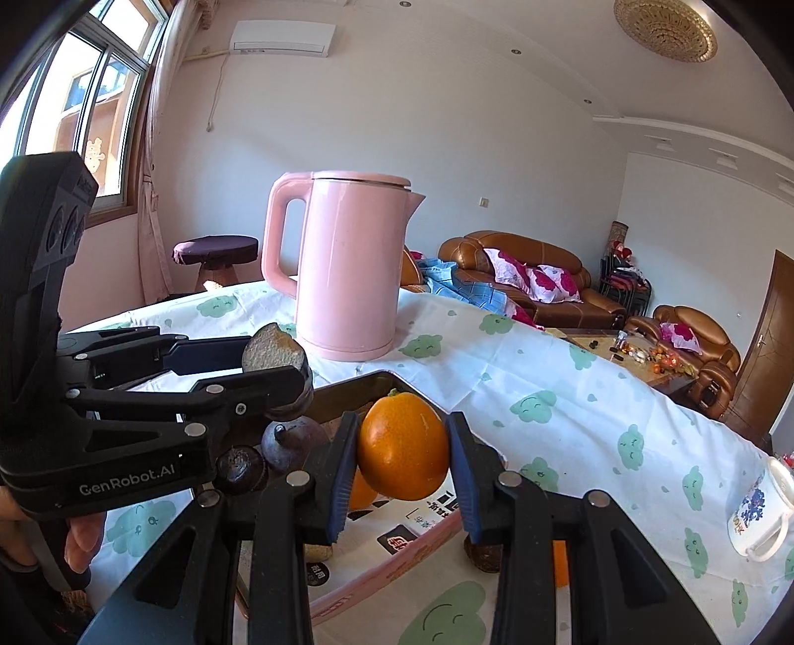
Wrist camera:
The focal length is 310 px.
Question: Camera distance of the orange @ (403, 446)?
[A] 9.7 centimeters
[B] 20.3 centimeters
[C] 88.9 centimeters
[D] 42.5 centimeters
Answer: A

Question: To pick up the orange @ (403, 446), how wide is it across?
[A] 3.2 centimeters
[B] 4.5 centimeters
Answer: A

